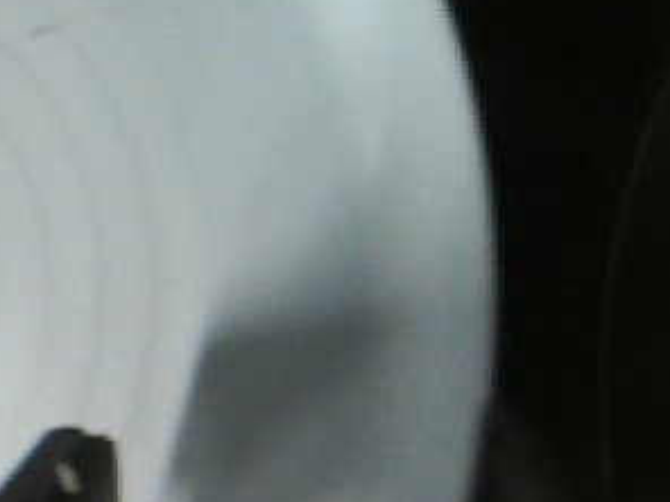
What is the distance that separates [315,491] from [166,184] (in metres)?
0.041

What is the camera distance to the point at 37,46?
13.9 centimetres

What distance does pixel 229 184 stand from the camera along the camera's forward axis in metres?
0.135

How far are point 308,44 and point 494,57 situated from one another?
0.025 meters

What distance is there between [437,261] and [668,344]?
0.088ft

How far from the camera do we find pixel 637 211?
0.412 feet

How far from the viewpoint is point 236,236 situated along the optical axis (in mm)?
135

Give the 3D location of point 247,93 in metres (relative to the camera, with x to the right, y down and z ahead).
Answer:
(-0.010, -0.019, 0.132)

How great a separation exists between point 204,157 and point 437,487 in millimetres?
48

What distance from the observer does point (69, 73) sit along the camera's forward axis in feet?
0.454

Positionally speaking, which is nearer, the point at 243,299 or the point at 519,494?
the point at 519,494

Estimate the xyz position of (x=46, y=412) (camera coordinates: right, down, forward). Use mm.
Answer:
(-37, 21, 141)

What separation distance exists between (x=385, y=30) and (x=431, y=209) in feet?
0.067

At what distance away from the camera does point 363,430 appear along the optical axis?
12.7 cm

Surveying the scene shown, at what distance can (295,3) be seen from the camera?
127 millimetres

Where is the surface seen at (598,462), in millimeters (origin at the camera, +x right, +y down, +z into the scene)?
(30, 24, 133)

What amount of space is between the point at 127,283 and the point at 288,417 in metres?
0.027

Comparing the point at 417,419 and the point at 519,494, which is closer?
the point at 519,494

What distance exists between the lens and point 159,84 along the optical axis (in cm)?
13.6

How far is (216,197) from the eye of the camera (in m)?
0.136
